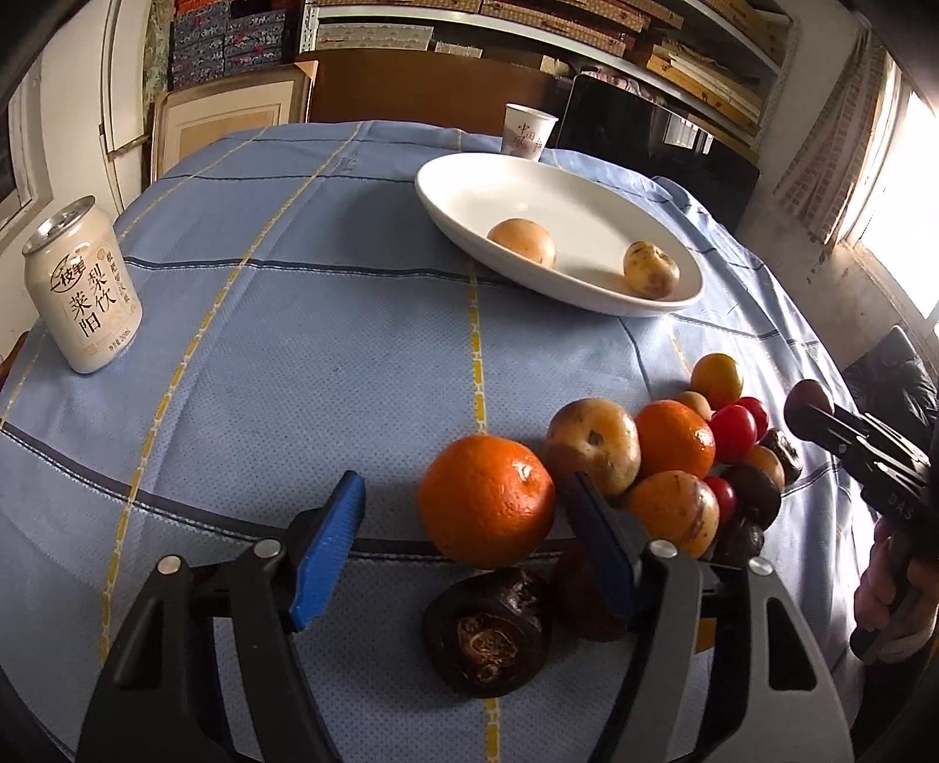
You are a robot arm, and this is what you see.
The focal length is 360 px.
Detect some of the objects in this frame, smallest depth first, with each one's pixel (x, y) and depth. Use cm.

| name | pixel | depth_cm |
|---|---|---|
| dark brown mushroom | [487, 635] | 9.1 |
| dark brown mushroom | [577, 599] | 9.7 |
| dark brown mushroom | [742, 540] | 11.1 |
| dark brown mushroom | [759, 497] | 12.5 |
| red cherry tomato | [726, 496] | 13.0 |
| red cherry tomato | [733, 428] | 14.8 |
| brown potato | [696, 401] | 17.0 |
| red cherry tomato | [756, 408] | 17.7 |
| brown potato | [527, 239] | 20.1 |
| brown potato | [649, 272] | 22.3 |
| white oval plate | [591, 226] | 32.0 |
| white paper cup | [526, 131] | 37.7 |

